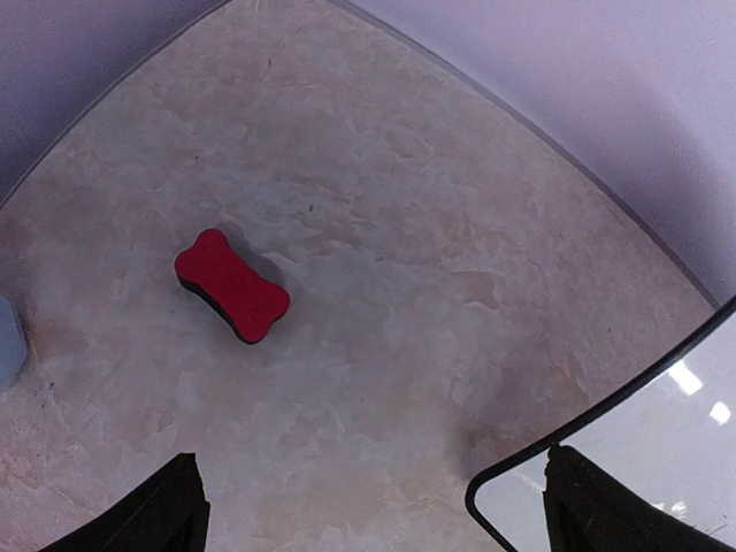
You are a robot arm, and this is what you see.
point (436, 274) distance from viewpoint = 29.1 cm
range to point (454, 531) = 23.8 cm
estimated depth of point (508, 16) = 31.4 cm
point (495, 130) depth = 35.6 cm
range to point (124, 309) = 22.1 cm
